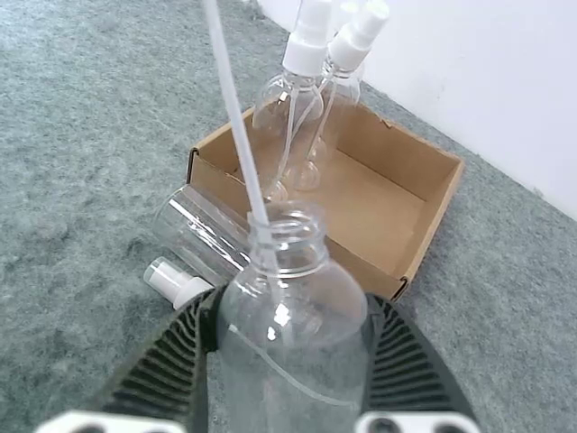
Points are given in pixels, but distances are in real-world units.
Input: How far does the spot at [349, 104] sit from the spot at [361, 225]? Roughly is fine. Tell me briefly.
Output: Best guess: 10 cm.
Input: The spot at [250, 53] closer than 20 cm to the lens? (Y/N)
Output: N.
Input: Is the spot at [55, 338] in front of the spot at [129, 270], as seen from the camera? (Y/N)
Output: Y.
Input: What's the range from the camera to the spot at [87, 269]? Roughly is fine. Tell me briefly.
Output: Approximately 24 cm.
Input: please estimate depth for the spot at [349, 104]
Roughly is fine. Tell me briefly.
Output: It's roughly 29 cm from the lens.
